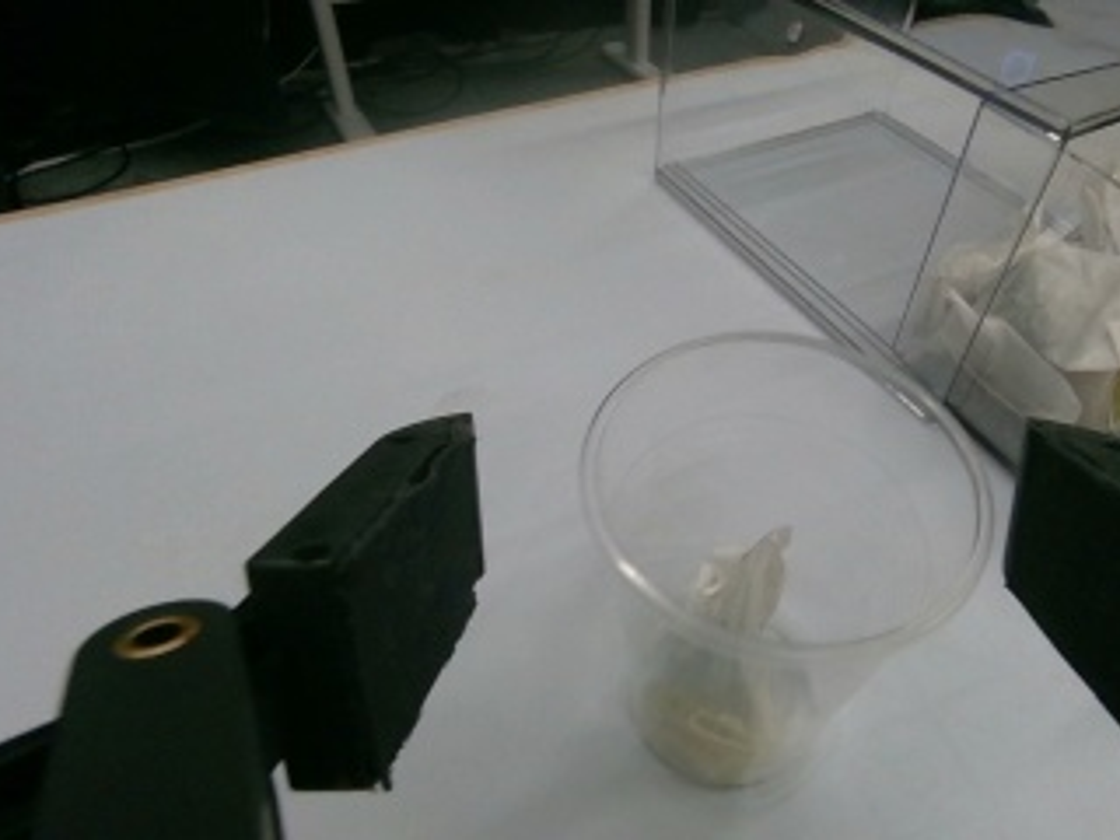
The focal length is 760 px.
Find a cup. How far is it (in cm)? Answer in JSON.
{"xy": [782, 481], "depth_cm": 17.2}
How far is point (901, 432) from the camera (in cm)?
15.0
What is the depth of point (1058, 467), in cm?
8.9
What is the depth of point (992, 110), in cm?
20.5
